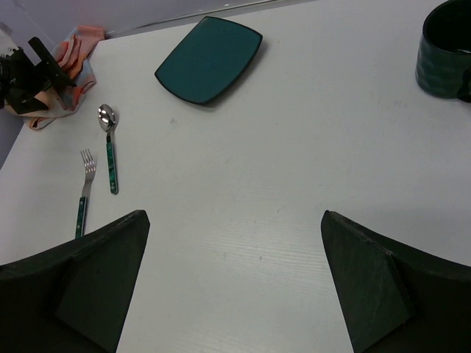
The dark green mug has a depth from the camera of 32.5 cm.
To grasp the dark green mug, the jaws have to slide right.
